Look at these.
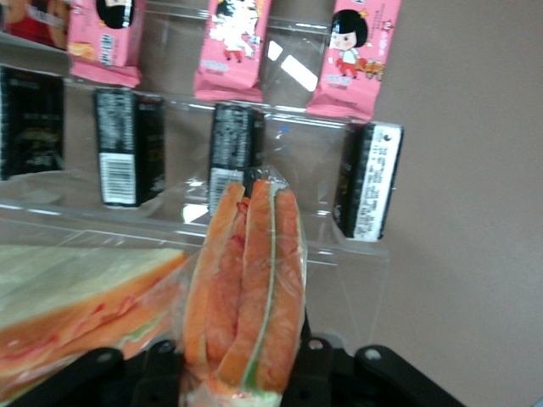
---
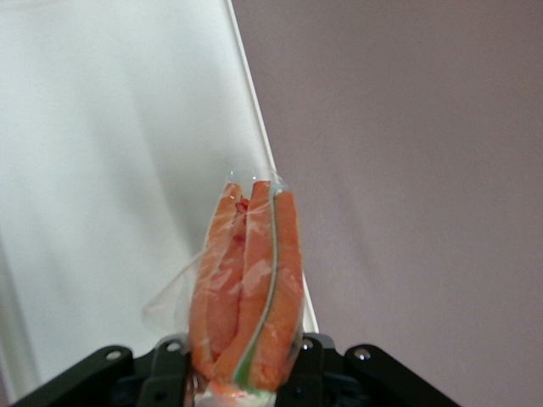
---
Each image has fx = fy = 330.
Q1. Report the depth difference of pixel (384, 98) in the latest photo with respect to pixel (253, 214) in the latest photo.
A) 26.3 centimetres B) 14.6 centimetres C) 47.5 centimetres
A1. B

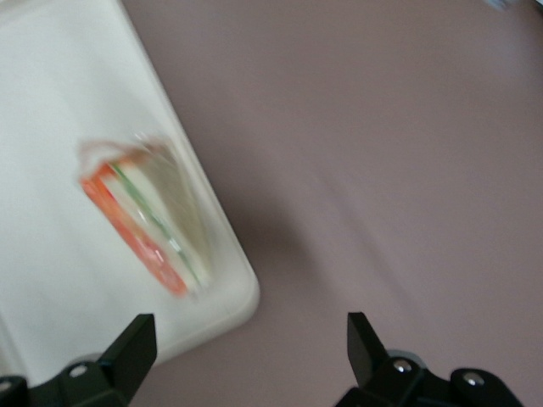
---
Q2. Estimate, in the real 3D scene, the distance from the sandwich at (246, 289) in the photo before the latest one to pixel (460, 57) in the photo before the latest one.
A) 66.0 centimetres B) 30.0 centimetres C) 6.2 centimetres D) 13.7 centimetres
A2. B

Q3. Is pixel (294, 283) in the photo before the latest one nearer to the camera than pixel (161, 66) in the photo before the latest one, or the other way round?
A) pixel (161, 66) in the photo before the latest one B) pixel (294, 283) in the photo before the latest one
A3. B

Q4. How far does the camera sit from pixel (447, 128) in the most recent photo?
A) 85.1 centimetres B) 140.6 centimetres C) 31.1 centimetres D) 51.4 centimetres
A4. C

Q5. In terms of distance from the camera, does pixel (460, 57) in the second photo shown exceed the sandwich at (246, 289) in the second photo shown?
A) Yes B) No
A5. A

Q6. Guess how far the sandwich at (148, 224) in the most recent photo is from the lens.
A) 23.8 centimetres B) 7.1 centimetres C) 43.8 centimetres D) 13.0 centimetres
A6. A

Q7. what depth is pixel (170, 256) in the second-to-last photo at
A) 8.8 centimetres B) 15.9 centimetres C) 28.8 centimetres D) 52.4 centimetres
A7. C

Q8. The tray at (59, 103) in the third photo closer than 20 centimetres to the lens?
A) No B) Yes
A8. A

